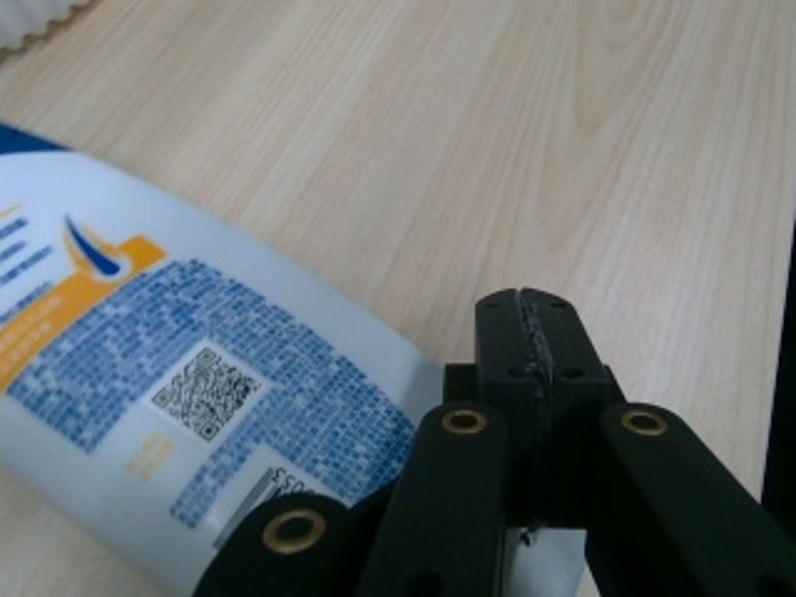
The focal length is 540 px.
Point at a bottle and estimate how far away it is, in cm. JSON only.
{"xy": [130, 361], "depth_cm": 11.1}
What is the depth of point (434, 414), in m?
0.073
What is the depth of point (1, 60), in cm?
14.8
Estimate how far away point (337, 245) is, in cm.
14.2
